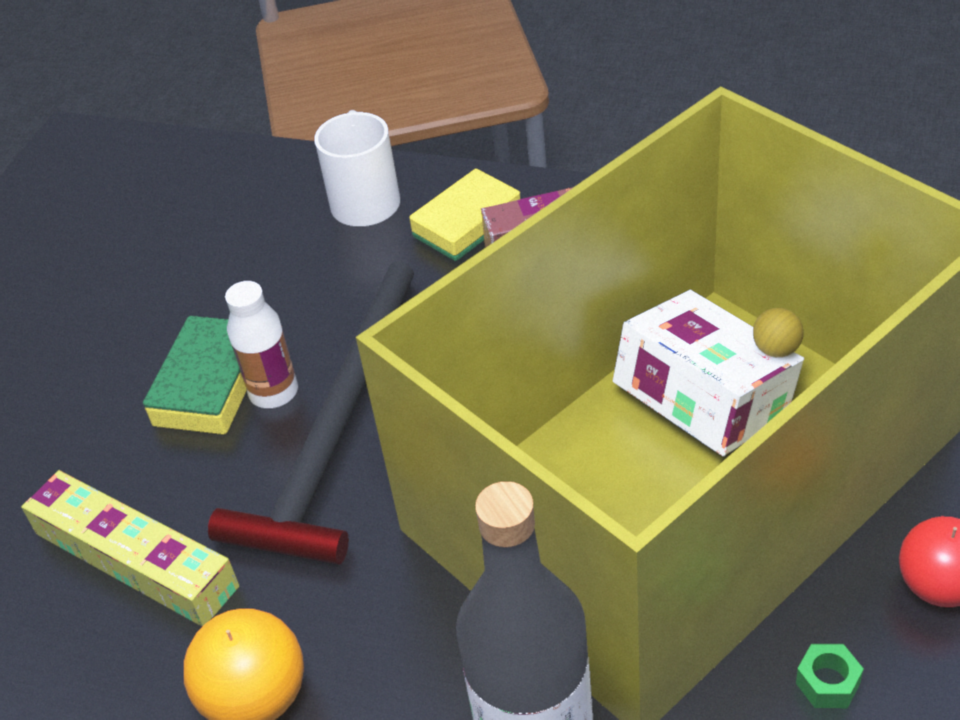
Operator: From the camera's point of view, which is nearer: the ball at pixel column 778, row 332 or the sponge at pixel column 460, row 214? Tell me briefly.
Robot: Going with the ball.
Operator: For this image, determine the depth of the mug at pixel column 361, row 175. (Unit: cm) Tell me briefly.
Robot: Depth: 129.0 centimetres.
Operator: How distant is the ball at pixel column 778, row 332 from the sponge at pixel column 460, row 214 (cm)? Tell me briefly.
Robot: Estimated: 37.5 centimetres.
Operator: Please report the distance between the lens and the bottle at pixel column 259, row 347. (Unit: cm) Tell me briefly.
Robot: It's 112.0 centimetres away.
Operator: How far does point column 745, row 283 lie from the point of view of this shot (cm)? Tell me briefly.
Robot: Estimated at 117.3 centimetres.
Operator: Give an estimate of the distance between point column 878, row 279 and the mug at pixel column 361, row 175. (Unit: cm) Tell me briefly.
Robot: Roughly 50.7 centimetres in a straight line.
